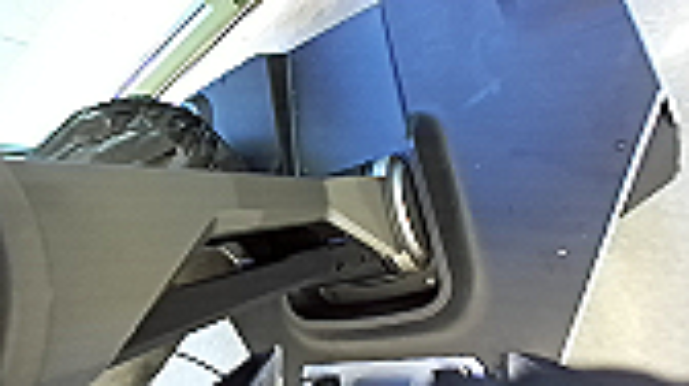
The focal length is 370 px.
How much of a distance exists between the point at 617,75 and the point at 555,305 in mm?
217

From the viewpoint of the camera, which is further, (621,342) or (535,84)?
(621,342)

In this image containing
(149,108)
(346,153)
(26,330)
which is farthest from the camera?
(346,153)

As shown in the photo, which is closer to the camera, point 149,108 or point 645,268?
point 149,108

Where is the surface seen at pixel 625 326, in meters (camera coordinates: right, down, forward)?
(0.426, 0.203, 0.561)

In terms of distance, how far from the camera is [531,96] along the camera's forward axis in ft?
1.213

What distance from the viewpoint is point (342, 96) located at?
0.516 metres

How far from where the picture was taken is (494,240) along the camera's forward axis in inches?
14.21

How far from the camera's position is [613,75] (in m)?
0.338

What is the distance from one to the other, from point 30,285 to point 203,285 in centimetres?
8.1

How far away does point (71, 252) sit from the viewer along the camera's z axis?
4.86 inches

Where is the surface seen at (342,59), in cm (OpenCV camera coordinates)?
(-0.2, -18.8, 52.3)

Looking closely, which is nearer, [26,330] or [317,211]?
[26,330]

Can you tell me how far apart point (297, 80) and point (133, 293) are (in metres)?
0.450

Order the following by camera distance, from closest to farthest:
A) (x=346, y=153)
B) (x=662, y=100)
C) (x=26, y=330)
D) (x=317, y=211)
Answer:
(x=26, y=330)
(x=317, y=211)
(x=662, y=100)
(x=346, y=153)

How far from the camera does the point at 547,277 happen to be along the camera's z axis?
341 millimetres

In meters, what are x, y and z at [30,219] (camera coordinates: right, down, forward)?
(-0.097, 0.008, 0.114)

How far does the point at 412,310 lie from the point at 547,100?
0.247m

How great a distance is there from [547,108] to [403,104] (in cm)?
15.1

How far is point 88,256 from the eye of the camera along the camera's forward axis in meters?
0.128

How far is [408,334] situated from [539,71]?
29.7 centimetres

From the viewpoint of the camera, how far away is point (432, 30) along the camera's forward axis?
1.423 ft

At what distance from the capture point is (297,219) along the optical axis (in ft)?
0.783
